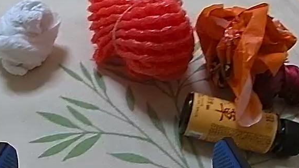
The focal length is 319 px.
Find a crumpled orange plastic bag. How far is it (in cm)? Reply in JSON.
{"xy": [246, 44], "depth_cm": 13.4}
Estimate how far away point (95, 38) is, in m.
0.198
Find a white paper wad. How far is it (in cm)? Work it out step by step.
Pixel: (26, 36)
Opposite edges: (3, 15), (46, 58)
Apparent span = sqrt((46 - 3)^2 + (58 - 15)^2) = 61 px
Real span ≈ 3.8 cm
Distance from the camera = focal length * real span / apparent span = 319 * 3.8 / 61 = 19.9 cm
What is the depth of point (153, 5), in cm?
16.7
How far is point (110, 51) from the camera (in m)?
0.190
